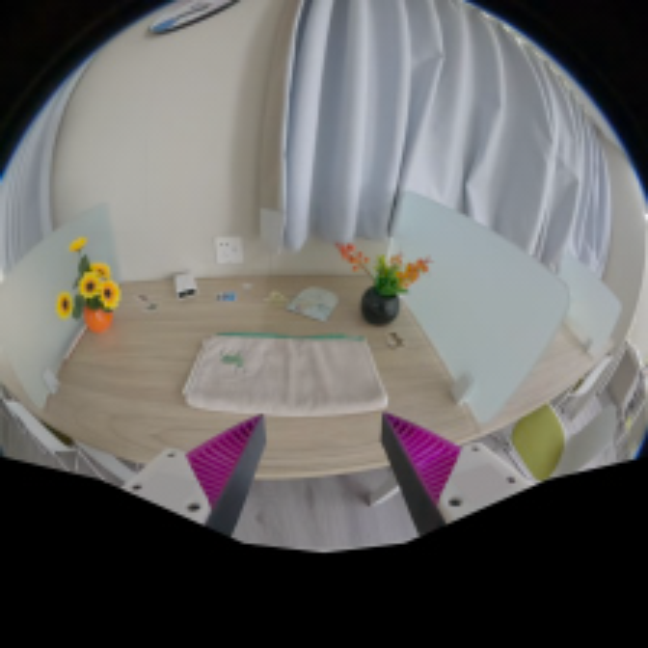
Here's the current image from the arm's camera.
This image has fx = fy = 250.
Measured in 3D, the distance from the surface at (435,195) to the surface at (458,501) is 0.956 m.
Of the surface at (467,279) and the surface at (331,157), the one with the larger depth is the surface at (331,157).
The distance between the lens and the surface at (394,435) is 0.123 m.
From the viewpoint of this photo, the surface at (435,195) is 0.773 m away.
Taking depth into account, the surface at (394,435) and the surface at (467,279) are 0.441 m apart.
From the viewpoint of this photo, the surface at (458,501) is 0.061 m away.
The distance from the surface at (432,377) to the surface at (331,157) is 0.593 m.
